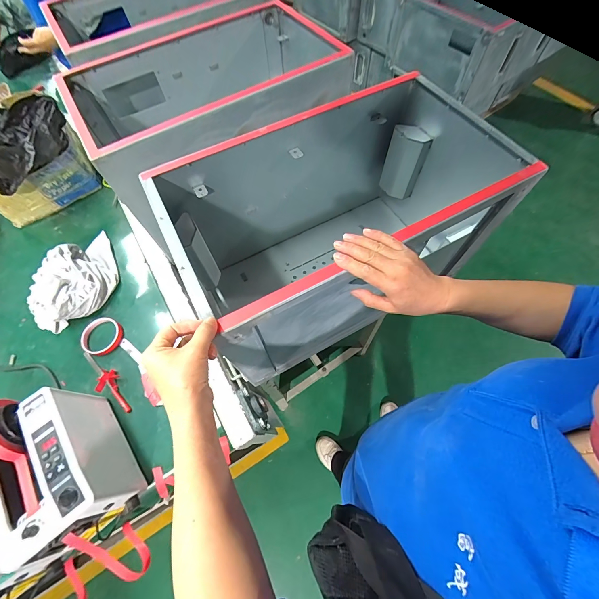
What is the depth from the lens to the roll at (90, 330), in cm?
65.6
